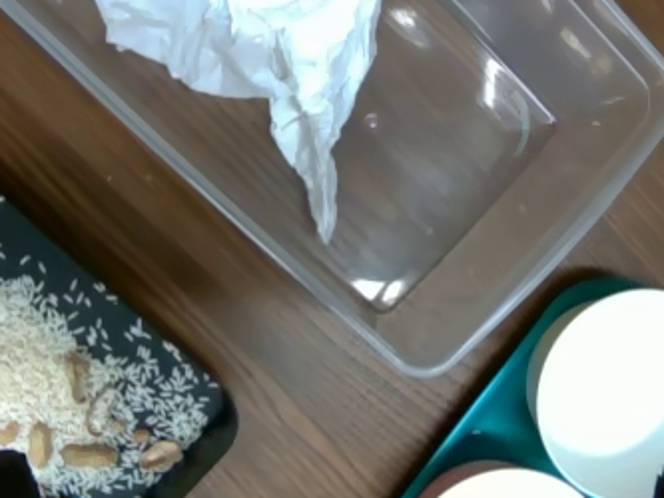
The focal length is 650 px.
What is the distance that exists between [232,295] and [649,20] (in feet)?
0.982

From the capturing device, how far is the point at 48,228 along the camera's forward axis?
0.360m

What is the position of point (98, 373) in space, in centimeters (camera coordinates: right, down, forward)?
(-12.9, 6.9, 36.0)

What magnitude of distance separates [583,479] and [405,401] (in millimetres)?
107

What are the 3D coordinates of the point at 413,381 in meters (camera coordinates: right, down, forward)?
(0.049, 0.079, 0.384)

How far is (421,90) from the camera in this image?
375mm

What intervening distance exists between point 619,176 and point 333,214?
0.491 feet

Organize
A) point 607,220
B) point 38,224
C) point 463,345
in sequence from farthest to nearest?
point 607,220 > point 38,224 > point 463,345

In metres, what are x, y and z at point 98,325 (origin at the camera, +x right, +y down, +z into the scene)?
(-0.129, 0.043, 0.361)

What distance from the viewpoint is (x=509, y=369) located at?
37.8 centimetres

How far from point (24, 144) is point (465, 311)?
263 mm

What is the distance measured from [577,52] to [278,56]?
0.498 ft

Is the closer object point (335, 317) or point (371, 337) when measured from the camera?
point (371, 337)

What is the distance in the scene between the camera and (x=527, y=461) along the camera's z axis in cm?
39.0

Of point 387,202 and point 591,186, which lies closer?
point 591,186

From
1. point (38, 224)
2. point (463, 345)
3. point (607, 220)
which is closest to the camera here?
point (463, 345)

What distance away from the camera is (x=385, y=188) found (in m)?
0.376

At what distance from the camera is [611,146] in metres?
0.305

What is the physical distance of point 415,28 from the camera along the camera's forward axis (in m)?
0.373

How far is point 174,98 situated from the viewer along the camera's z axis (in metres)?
0.362

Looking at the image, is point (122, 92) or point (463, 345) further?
point (122, 92)

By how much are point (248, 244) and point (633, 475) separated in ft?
0.837

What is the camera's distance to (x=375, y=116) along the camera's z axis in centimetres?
37.3
